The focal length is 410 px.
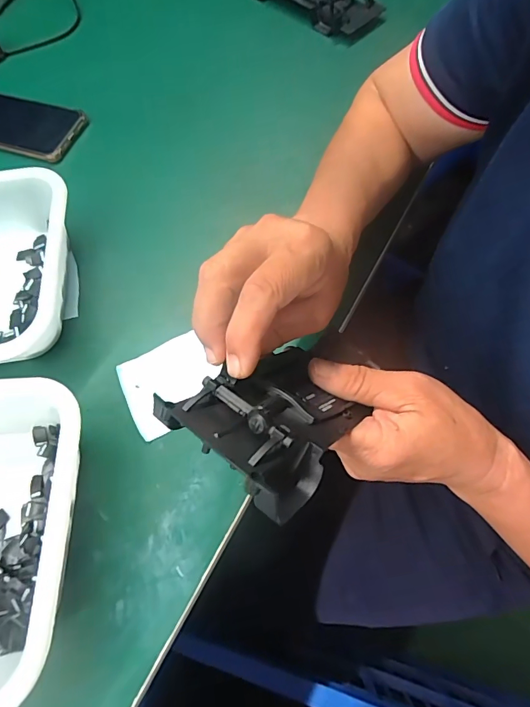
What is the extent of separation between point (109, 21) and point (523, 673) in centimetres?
141.2

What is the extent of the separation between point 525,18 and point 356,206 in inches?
5.28

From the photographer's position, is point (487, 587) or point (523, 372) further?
point (487, 587)

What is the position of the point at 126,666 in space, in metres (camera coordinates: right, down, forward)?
(-0.088, 0.198, 0.281)

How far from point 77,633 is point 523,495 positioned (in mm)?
290

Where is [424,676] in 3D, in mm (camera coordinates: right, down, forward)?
(269, 542, 755)

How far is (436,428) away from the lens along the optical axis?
222 mm

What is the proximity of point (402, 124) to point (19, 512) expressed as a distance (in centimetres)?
41.8

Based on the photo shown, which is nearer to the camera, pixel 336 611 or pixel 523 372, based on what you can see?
pixel 523 372

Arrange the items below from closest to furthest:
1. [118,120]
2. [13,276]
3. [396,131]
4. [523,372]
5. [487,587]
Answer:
[523,372] < [396,131] < [13,276] < [487,587] < [118,120]

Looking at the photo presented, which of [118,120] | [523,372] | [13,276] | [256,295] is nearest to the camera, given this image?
[256,295]

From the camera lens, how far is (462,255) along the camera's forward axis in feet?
1.004

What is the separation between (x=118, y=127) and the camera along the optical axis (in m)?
0.557

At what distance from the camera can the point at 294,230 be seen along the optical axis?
0.683 feet

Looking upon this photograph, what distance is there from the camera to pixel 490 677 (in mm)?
891

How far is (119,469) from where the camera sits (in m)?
0.321

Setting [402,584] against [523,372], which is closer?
[523,372]

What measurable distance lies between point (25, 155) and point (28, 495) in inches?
14.37

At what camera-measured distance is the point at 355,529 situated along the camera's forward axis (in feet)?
1.522

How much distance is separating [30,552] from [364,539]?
1.040ft

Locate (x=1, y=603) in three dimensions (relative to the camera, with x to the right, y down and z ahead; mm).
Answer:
(-172, 161, 284)

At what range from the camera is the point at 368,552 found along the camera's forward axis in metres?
0.450

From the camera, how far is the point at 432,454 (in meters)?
0.222
